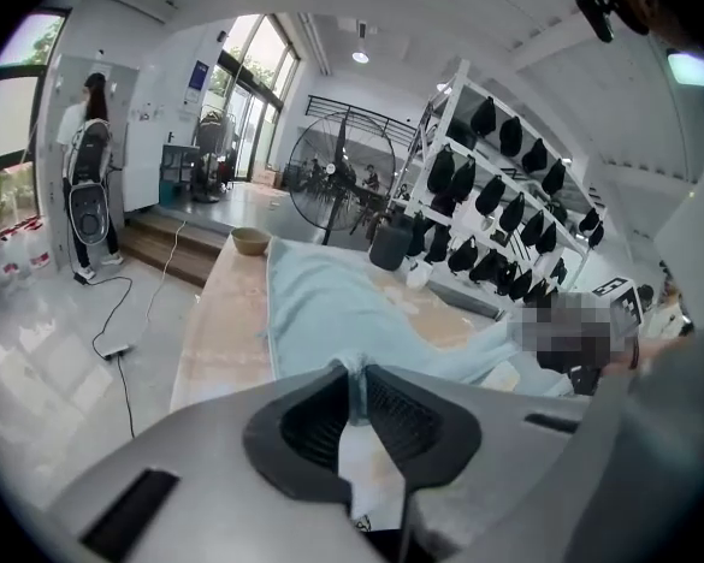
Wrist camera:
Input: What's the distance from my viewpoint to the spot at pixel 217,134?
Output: roughly 2.145 meters
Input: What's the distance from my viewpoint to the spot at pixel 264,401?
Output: roughly 0.065 meters
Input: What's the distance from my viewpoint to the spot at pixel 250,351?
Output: roughly 0.239 meters
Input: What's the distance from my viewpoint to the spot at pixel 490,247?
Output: roughly 1.049 meters
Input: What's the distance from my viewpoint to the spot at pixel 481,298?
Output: roughly 1.228 meters
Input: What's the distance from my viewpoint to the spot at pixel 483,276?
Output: roughly 1.100 meters
